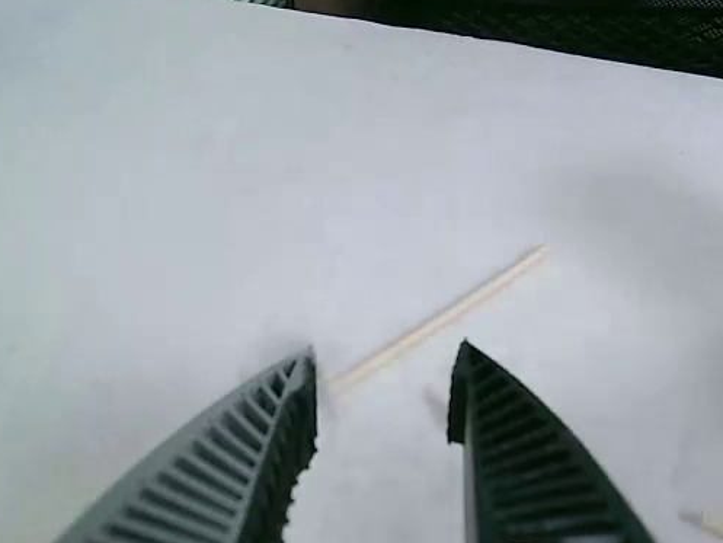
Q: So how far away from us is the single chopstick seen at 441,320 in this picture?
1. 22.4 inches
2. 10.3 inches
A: 2
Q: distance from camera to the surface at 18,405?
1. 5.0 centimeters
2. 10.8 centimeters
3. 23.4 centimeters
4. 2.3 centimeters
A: 3
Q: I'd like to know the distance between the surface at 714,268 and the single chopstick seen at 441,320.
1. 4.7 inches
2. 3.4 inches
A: 1
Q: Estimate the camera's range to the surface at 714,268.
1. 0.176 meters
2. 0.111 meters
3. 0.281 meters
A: 3
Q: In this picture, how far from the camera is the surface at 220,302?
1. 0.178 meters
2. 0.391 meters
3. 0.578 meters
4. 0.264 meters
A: 4
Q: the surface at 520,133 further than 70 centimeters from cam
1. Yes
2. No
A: 2
